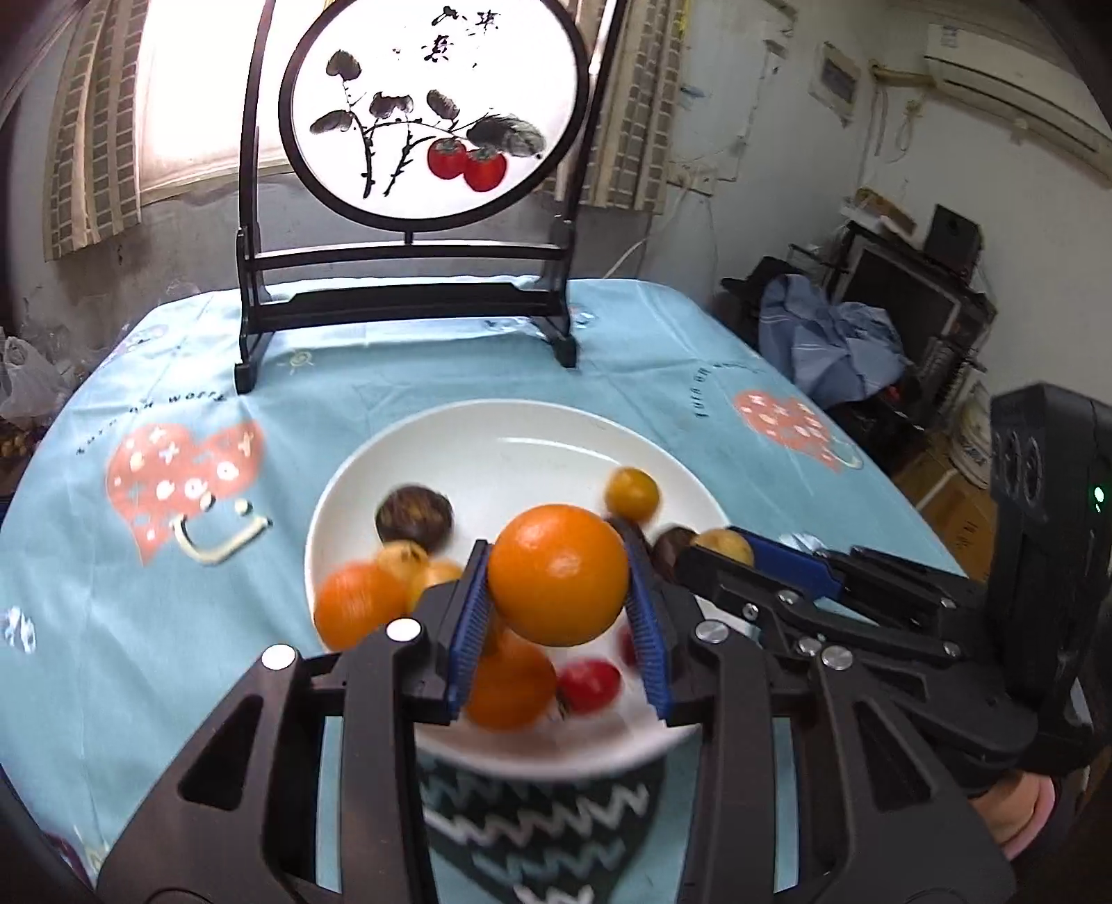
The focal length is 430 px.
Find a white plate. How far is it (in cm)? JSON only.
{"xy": [500, 459], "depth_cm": 30.9}
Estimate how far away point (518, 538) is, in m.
0.101
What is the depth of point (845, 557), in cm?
14.6
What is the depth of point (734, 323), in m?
1.307
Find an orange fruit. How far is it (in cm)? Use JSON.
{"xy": [557, 569], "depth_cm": 9.6}
